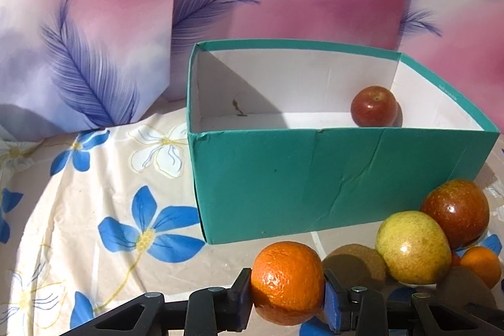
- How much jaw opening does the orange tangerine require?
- 32 millimeters
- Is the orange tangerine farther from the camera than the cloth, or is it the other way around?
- the cloth
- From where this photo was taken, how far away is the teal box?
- 208 millimeters
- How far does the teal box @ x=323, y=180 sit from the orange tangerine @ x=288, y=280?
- 105 millimeters
